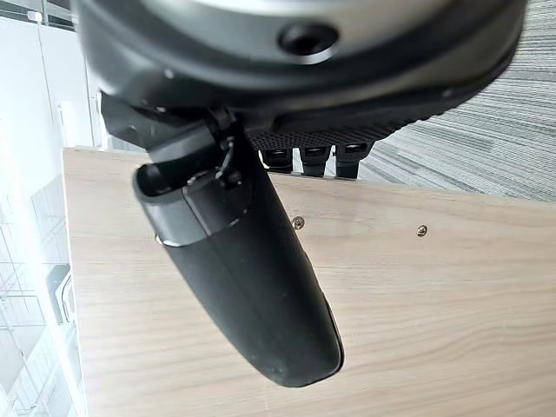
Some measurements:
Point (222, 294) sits seven centimetres from the camera.
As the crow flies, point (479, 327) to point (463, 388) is seven centimetres.
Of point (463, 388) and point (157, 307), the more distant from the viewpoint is point (463, 388).
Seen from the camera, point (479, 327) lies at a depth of twenty-three centimetres.
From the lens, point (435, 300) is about twenty-one centimetres away.
